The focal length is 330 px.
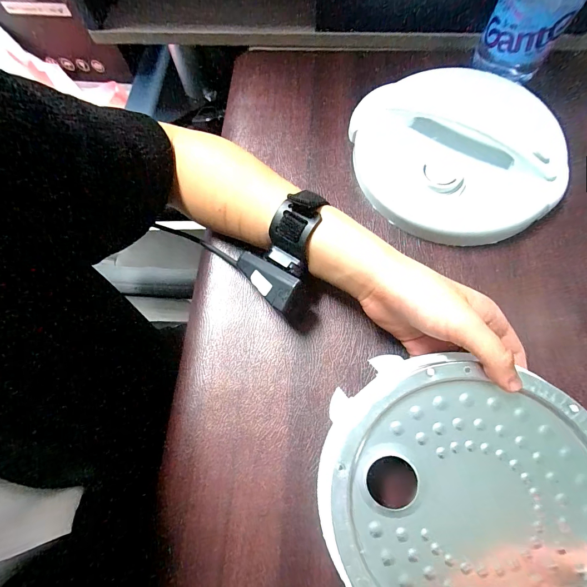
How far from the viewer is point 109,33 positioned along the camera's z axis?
0.423m

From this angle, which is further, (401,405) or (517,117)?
(517,117)

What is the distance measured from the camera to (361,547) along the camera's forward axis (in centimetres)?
21.8

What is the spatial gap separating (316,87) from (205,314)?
0.303 m

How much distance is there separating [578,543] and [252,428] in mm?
230

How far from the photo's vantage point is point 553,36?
0.321 meters

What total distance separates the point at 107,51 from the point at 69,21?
0.056 m

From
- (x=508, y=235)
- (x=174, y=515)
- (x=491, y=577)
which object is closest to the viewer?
(x=491, y=577)

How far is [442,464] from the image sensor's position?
0.723 ft

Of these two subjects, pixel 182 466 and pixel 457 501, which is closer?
pixel 457 501

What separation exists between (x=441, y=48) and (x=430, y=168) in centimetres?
21.7

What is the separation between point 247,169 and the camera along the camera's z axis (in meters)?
0.286

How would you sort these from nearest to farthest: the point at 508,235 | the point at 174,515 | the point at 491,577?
the point at 491,577
the point at 174,515
the point at 508,235

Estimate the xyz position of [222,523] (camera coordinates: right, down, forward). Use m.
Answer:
(-0.056, 0.181, 0.256)

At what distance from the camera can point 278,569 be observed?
0.804ft

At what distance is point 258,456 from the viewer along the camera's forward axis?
0.270 meters

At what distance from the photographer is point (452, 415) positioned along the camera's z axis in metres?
0.225

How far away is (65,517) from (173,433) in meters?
0.108

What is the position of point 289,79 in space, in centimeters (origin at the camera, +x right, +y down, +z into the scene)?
(-0.5, -26.5, 40.4)

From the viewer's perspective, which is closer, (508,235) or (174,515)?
(174,515)

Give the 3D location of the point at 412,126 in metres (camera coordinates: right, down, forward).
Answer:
(0.123, -0.172, 0.336)

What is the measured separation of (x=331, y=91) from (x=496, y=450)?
0.397 metres

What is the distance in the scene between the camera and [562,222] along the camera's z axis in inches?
12.56
